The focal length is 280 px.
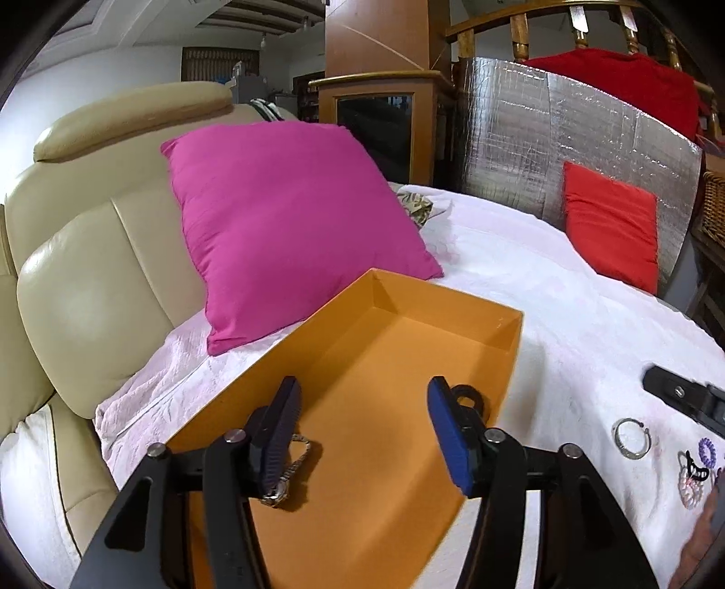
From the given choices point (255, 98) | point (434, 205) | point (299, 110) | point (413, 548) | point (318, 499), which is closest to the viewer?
point (413, 548)

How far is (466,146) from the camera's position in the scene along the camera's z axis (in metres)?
0.839

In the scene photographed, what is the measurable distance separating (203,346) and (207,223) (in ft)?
0.521

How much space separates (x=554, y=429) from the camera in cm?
21.2

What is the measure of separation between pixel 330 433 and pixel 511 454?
0.197 meters

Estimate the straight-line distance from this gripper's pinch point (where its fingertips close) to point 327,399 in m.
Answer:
0.148

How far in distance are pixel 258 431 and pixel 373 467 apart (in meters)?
0.163

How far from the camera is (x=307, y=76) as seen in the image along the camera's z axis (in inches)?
148.00

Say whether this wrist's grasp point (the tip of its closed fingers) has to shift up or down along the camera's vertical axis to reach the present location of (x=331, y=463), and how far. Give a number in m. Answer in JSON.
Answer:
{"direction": "down", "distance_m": 0.093}

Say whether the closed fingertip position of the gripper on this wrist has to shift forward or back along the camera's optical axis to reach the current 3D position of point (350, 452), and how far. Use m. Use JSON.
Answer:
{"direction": "forward", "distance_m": 0.086}

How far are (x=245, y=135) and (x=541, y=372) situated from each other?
51.4cm

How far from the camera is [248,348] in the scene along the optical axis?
13.00 inches

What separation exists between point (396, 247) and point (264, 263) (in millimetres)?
205

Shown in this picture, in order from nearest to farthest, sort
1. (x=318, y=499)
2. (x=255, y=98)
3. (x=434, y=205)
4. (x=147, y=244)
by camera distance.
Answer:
(x=318, y=499) → (x=147, y=244) → (x=434, y=205) → (x=255, y=98)

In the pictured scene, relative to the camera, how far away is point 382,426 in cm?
23.7

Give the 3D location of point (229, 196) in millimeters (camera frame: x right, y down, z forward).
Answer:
(-165, -143, 298)

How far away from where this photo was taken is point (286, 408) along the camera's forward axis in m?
0.091

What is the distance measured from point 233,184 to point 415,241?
29.9cm

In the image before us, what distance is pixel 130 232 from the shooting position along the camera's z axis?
28.8cm

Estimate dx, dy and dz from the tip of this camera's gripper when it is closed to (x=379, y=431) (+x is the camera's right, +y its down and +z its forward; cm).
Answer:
(1.6, 7.3, 10.2)

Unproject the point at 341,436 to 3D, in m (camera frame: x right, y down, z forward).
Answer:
(-0.018, 0.111, 0.230)

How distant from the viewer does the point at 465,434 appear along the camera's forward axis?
0.074 metres

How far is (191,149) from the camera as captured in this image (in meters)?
0.304

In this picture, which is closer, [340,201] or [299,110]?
[340,201]

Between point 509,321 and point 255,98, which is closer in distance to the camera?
point 509,321

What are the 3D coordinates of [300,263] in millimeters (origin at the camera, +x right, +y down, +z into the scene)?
(-74, -57, 323)

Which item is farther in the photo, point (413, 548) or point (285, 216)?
point (285, 216)
